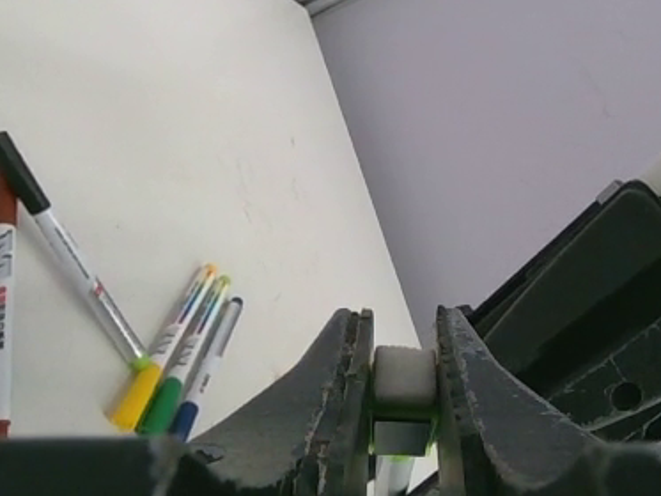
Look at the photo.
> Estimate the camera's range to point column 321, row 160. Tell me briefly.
In camera coordinates, point column 321, row 160 has a depth of 73.6 centimetres.
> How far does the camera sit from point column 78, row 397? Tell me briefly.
In camera coordinates, point column 78, row 397 has a depth of 35.5 centimetres.
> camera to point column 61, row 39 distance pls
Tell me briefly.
Along the camera's viewing axis, point column 61, row 39 is 43.8 centimetres out.
